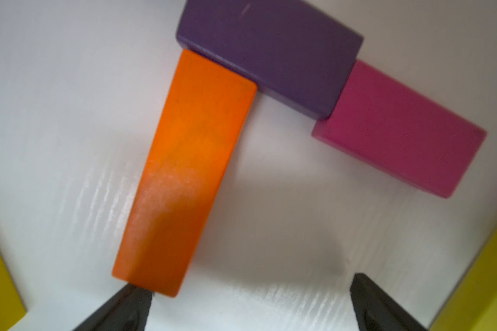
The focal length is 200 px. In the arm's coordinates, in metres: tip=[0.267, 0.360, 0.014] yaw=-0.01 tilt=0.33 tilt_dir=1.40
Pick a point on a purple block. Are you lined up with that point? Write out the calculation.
Purple block: pixel (277, 41)
Going straight down, the gripper lands at: (247, 280)
Error right in the picture: about 0.008 m
Error up in the picture: about 0.097 m
Picture right, in the arm's axes = (cos(yaw), sin(yaw)) = (cos(-0.01), sin(-0.01)) = (1.000, -0.010)
Picture up, in the arm's axes = (-sin(yaw), cos(yaw)) = (0.010, 1.000)
Move = error right * picture right + error up * picture up = 0.008 * (1.000, -0.010) + 0.097 * (0.010, 1.000) = (0.009, 0.097) m
Goal = tip + move = (0.267, 0.360) + (0.009, 0.097) = (0.276, 0.457) m
Length of the move = sqrt(0.009^2 + 0.097^2) = 0.097 m
Lined up (within 0.02 m)? 0.097 >= 0.02, so no
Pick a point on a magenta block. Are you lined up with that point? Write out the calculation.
Magenta block: pixel (395, 130)
Going straight down, the gripper lands at: (247, 280)
Error right in the picture: about 0.056 m
Error up in the picture: about 0.070 m
Picture right, in the arm's axes = (cos(yaw), sin(yaw)) = (cos(-0.01), sin(-0.01)) = (1.000, -0.010)
Picture up, in the arm's axes = (-sin(yaw), cos(yaw)) = (0.010, 1.000)
Move = error right * picture right + error up * picture up = 0.056 * (1.000, -0.010) + 0.070 * (0.010, 1.000) = (0.057, 0.069) m
Goal = tip + move = (0.267, 0.360) + (0.057, 0.069) = (0.324, 0.429) m
Length of the move = sqrt(0.057^2 + 0.069^2) = 0.089 m
Lined up (within 0.02 m)? 0.089 >= 0.02, so no
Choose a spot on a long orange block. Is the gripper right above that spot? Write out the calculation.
Long orange block: pixel (210, 96)
Going straight down, the gripper lands at: (247, 280)
Error right in the picture: about -0.016 m
Error up in the picture: about 0.079 m
Picture right, in the arm's axes = (cos(yaw), sin(yaw)) = (cos(-0.01), sin(-0.01)) = (1.000, -0.010)
Picture up, in the arm's axes = (-sin(yaw), cos(yaw)) = (0.010, 1.000)
Move = error right * picture right + error up * picture up = -0.016 * (1.000, -0.010) + 0.079 * (0.010, 1.000) = (-0.015, 0.079) m
Goal = tip + move = (0.267, 0.360) + (-0.015, 0.079) = (0.252, 0.439) m
Length of the move = sqrt((-0.015)^2 + 0.079^2) = 0.080 m
Lined up (within 0.02 m)? 0.080 >= 0.02, so no
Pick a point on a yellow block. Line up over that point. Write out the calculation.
Yellow block: pixel (482, 322)
Going straight down, the gripper lands at: (247, 280)
Error right in the picture: about 0.112 m
Error up in the picture: about -0.014 m
Picture right, in the arm's axes = (cos(yaw), sin(yaw)) = (cos(-0.01), sin(-0.01)) = (1.000, -0.010)
Picture up, in the arm's axes = (-sin(yaw), cos(yaw)) = (0.010, 1.000)
Move = error right * picture right + error up * picture up = 0.112 * (1.000, -0.010) + (-0.014) * (0.010, 1.000) = (0.112, -0.015) m
Goal = tip + move = (0.267, 0.360) + (0.112, -0.015) = (0.379, 0.345) m
Length of the move = sqrt(0.112^2 + (-0.015)^2) = 0.113 m
Lined up before the move (within 0.02 m)? 0.113 >= 0.02, so no
